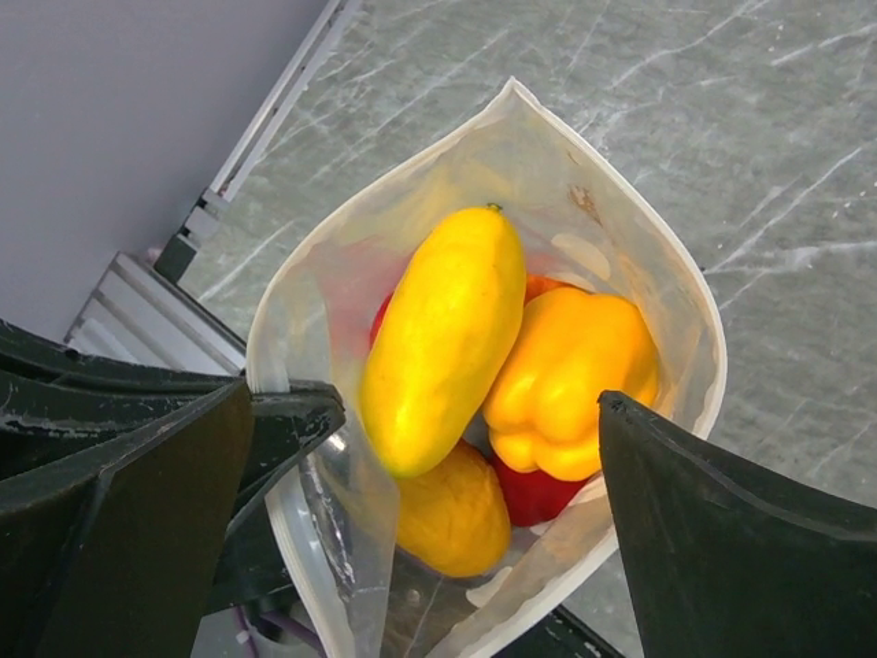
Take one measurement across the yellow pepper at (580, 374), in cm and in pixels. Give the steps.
Real size ≈ 8.3 cm
Endpoints: (540, 469), (614, 296)
Apparent size = √((614 - 540)² + (469 - 296)²) = 188 px
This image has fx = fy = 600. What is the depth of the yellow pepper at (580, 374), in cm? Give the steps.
Distance = focal length · real size / apparent size = 600 · 8.3 / 188 = 26.5 cm
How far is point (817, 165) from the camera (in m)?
0.367
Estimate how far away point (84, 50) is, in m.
0.408
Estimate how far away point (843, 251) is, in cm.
35.5
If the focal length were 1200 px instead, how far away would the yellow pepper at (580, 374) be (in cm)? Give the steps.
Distance = focal length · real size / apparent size = 1200 · 8.3 / 188 = 53.0 cm
